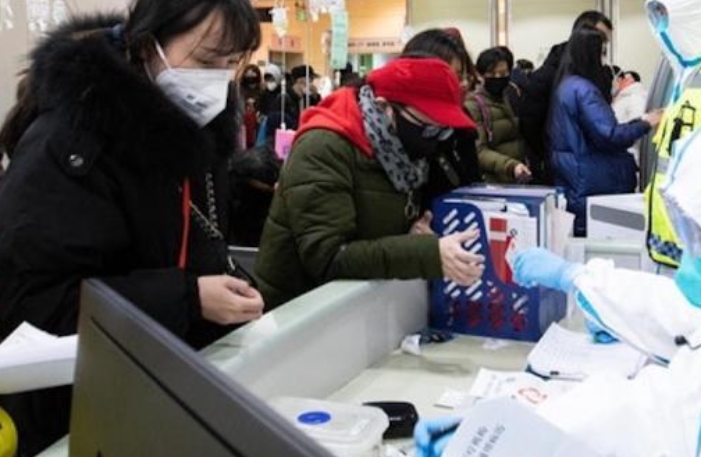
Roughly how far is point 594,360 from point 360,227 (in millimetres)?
613

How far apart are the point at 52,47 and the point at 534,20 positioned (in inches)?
332

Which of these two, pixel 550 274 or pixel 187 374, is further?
pixel 550 274

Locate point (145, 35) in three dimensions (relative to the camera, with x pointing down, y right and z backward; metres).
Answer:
(-0.35, -0.37, -1.62)

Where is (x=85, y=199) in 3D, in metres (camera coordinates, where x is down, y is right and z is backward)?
(-0.04, -0.41, -1.38)

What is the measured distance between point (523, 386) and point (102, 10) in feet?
3.71

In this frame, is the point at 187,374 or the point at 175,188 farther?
the point at 175,188

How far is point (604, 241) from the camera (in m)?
2.82

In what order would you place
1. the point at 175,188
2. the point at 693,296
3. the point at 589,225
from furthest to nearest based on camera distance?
the point at 589,225 → the point at 175,188 → the point at 693,296

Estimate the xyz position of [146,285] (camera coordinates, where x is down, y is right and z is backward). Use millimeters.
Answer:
(87, -313, -1391)

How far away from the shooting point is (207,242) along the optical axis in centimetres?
172

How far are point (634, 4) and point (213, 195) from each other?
8.25 meters

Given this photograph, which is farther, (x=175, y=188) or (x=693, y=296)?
(x=175, y=188)

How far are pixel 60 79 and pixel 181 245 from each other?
36 centimetres

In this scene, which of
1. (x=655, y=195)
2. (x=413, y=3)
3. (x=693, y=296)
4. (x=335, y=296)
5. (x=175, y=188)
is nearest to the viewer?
(x=693, y=296)

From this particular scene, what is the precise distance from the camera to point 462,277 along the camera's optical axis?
2.13m

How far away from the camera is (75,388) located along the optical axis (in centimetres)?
78

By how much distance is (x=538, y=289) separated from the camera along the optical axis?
2.26 m

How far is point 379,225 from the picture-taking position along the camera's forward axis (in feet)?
7.27

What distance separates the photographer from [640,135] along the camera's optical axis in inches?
177

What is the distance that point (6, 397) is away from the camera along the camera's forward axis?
113 cm

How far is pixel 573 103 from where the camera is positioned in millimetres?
4361

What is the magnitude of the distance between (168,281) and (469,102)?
332 cm
